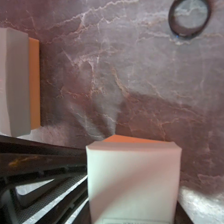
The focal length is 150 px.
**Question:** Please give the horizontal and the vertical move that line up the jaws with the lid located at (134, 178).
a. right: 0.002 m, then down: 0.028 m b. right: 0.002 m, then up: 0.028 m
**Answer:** b

